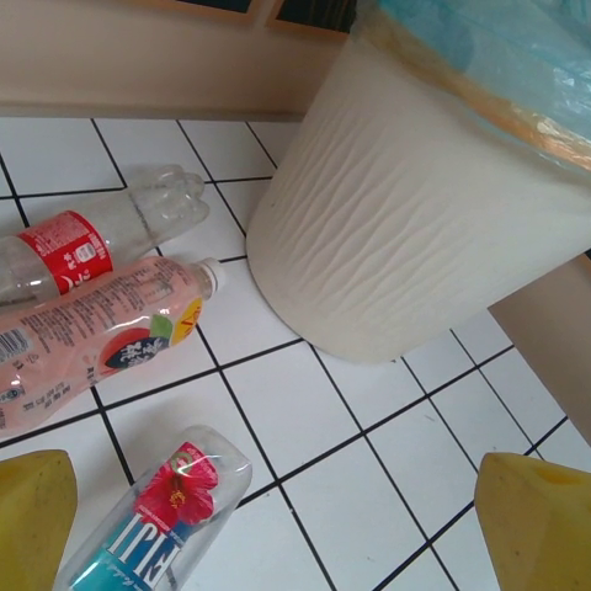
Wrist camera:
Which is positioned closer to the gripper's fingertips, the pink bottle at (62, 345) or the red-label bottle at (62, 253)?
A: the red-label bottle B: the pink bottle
B
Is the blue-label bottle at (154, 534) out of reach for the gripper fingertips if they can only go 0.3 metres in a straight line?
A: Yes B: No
B
